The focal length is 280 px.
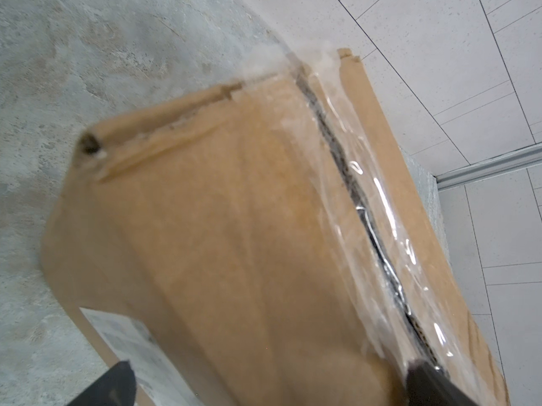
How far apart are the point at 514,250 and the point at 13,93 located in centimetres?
84.9

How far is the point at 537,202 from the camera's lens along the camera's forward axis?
0.618 m

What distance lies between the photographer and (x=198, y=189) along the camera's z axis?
0.217 ft

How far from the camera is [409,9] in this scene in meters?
0.385

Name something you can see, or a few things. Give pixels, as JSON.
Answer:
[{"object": "white label", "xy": [129, 339]}]

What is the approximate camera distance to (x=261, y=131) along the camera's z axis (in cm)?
7.9

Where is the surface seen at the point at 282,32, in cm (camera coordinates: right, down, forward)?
(1.6, -22.6, 40.9)

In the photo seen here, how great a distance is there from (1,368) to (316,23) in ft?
1.491

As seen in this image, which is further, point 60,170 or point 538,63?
point 538,63

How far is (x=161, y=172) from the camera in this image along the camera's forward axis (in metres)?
0.063

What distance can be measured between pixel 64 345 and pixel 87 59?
0.598 feet

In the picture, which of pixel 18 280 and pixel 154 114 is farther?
pixel 18 280

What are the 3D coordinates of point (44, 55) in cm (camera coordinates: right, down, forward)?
(-15.1, -9.2, 18.9)

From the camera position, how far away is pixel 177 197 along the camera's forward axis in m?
0.063

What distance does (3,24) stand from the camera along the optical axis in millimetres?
179

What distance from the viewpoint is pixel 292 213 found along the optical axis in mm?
78

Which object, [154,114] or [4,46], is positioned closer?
[154,114]
